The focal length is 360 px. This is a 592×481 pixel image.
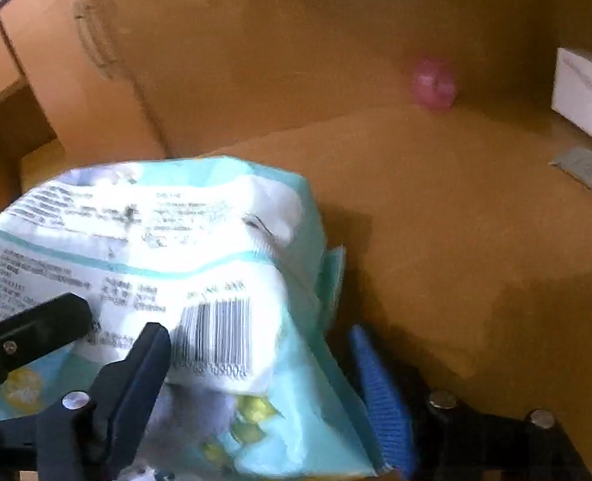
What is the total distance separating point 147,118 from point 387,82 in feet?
0.700

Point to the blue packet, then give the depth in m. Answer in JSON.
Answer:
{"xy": [165, 264], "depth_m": 0.143}

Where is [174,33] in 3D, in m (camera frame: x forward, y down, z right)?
(0.241, -0.164, -0.092)

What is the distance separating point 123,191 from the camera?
0.161 m

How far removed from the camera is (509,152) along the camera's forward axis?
0.205 m

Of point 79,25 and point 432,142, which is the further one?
point 79,25

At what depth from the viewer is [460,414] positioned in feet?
0.236

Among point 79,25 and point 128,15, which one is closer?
point 128,15

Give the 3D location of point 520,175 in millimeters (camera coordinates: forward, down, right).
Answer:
(187, -38, 137)

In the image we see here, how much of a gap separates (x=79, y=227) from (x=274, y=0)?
0.212 meters

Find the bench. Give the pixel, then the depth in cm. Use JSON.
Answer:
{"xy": [525, 282], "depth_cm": 13.9}

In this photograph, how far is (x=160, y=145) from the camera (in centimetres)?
31.4

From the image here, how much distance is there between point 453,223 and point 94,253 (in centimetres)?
17.6

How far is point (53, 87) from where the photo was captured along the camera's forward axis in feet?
1.801

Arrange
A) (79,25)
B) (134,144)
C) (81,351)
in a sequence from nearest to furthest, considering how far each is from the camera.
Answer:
(81,351)
(79,25)
(134,144)

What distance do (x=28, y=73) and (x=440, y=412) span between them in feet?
2.706

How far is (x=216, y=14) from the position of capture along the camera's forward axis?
9.19 inches

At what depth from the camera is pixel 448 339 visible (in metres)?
0.133

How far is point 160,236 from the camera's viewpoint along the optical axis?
0.150 metres
